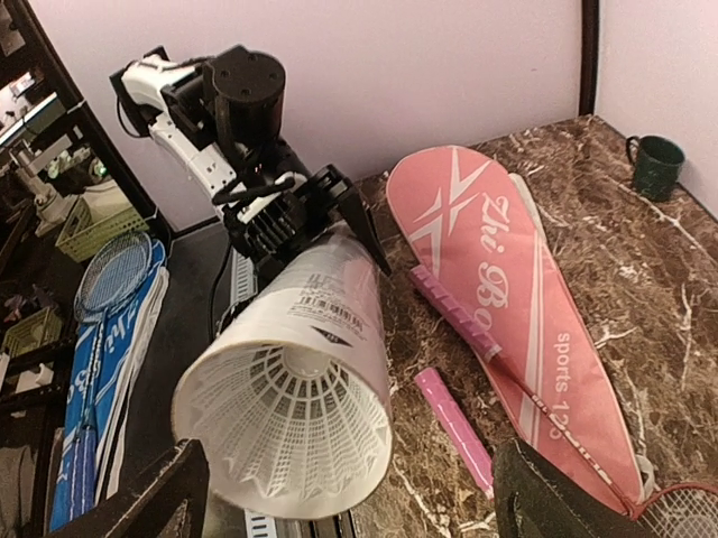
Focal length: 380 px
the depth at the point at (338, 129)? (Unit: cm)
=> 71.0 centimeters
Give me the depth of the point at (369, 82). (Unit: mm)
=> 654 millimeters
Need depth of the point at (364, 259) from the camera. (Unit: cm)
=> 26.7 centimeters
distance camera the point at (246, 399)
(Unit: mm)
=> 124 millimeters
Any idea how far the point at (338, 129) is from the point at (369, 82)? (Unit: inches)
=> 4.4 inches
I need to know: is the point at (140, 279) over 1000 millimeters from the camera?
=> nope
